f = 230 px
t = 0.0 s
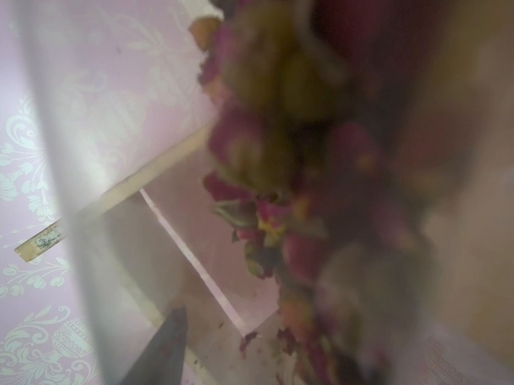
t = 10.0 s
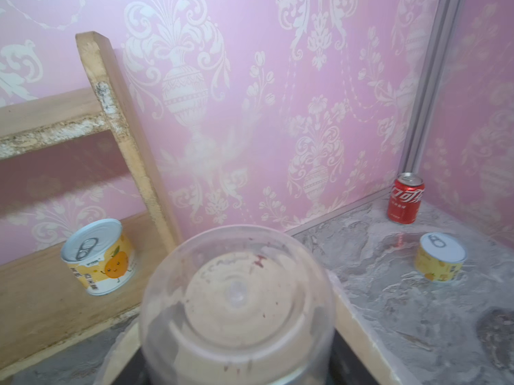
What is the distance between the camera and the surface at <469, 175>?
62.1 centimeters
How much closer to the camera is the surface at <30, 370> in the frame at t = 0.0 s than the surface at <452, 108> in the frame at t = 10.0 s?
18.3 centimeters
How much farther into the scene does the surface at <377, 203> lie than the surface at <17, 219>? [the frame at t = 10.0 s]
31.8 centimeters
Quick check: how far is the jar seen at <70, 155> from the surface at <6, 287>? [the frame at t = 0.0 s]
25.2 centimeters
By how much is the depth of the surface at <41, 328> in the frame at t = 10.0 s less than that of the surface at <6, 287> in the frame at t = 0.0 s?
10.4 centimeters
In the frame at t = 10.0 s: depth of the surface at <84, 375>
42.6 centimeters
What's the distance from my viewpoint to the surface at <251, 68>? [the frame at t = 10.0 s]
43.4 centimeters
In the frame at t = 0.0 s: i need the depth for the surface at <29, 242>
18.2 centimeters
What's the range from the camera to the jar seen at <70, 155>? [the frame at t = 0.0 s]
34.6 centimeters
